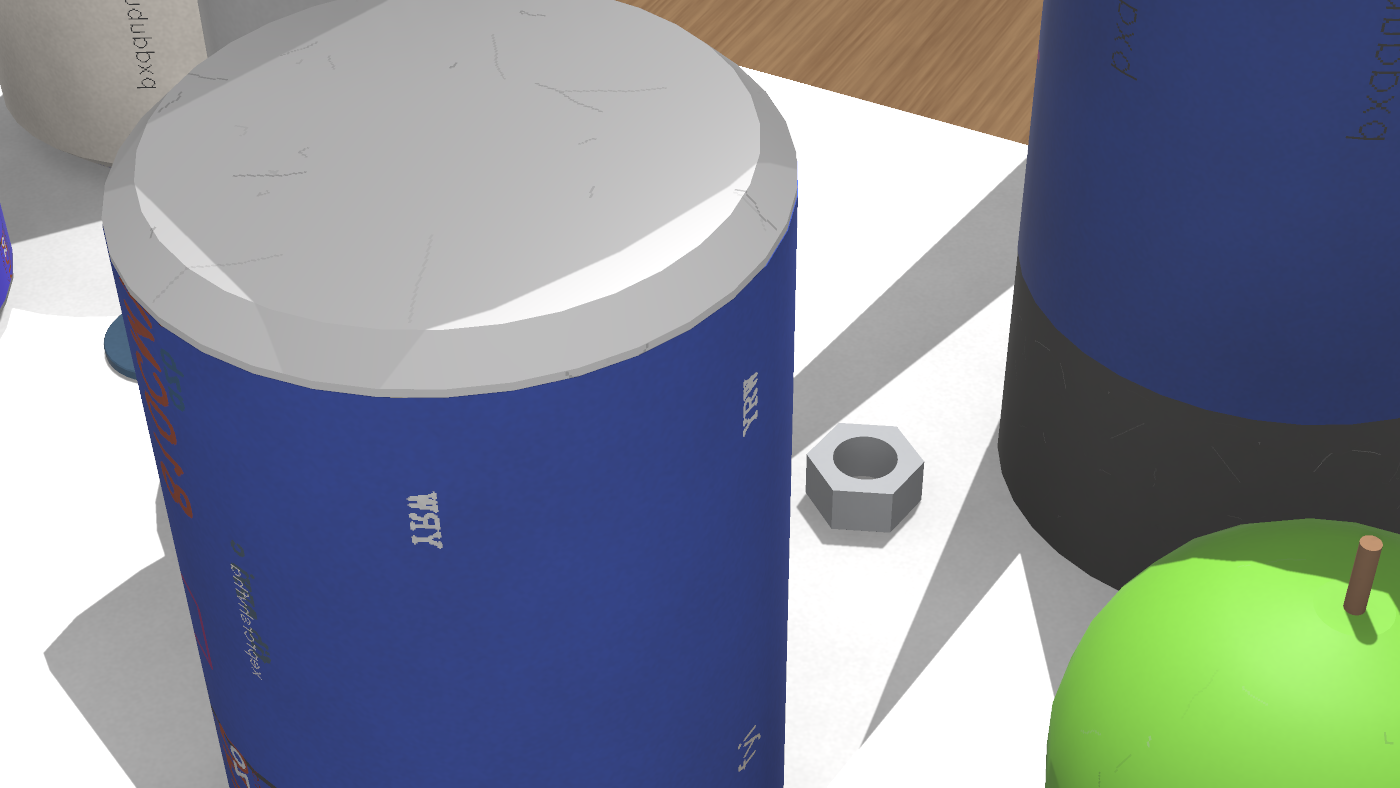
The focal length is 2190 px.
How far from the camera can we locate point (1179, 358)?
302 mm

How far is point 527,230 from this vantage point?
0.721ft

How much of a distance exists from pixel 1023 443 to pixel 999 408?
2.7 cm

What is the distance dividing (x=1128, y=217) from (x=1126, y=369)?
0.081ft

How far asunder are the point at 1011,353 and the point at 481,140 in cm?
13.3

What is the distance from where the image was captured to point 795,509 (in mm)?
349

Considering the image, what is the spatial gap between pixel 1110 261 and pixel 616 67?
3.55 inches

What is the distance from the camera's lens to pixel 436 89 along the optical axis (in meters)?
0.240

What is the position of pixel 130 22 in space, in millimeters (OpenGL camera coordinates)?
(-102, 67, -394)

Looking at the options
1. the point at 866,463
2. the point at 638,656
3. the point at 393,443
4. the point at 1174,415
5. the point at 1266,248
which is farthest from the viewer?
the point at 866,463

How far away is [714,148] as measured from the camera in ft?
0.757

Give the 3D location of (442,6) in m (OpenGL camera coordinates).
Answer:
(-0.030, 0.045, -0.254)

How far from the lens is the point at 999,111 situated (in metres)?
1.632

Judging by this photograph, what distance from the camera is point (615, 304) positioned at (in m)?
0.212

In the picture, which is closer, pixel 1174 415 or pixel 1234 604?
pixel 1234 604

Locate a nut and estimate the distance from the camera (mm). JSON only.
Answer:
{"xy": [864, 459], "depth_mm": 352}

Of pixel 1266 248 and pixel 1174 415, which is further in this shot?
pixel 1174 415

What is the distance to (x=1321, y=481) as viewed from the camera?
0.310 meters
